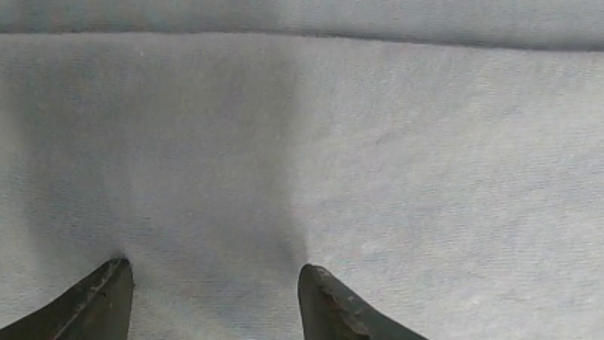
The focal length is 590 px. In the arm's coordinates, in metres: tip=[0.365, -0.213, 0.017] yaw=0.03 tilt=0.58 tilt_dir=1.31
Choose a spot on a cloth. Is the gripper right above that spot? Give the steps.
Cloth: at (500, 192)
Going straight down, the gripper lands at: (208, 274)
Offset right in the picture ≈ 0.081 m
Offset up in the picture ≈ 0.021 m
Picture right, in the arm's axes = (cos(yaw), sin(yaw)) = (cos(0.03), sin(0.03)) = (1.000, 0.030)
Picture up, in the arm's axes = (-sin(yaw), cos(yaw)) = (-0.030, 1.000)
Move = offset right × picture right + offset up × picture up = 0.081 × (1.000, 0.030) + 0.021 × (-0.030, 1.000) = (0.080, 0.023) m
New position = tip + move = (0.365, -0.213) + (0.080, 0.023) = (0.445, -0.190) m
Length of the move = √(0.080² + 0.023²) = 0.083 m
Lined up (within 0.02 m)? 0.083 ≥ 0.02, so no
